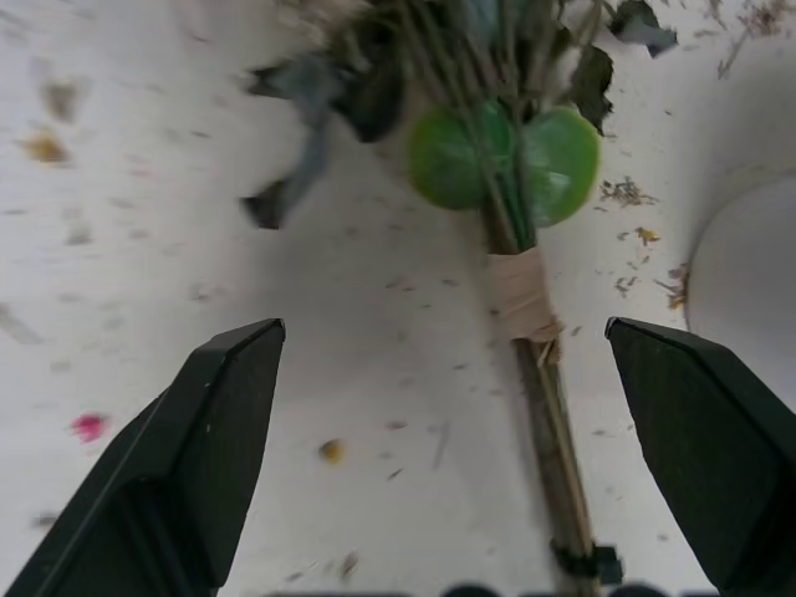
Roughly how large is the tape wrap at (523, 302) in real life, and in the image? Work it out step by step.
Actual size ≈ 2.3 cm
Endpoints: (512, 256), (533, 340)
Size in the image = √((533 − 512)² + (340 − 256)²) = 87 px
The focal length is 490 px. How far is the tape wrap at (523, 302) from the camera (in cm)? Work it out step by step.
Depth = focal length × actual size / size in the image = 490 × 2.3 / 87 = 13.0 cm
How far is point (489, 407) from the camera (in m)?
0.143
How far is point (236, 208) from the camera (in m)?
0.133
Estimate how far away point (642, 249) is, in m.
0.152
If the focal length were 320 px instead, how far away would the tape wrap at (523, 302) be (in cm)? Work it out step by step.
Depth = focal length × actual size / size in the image = 320 × 2.3 / 87 = 8.5 cm
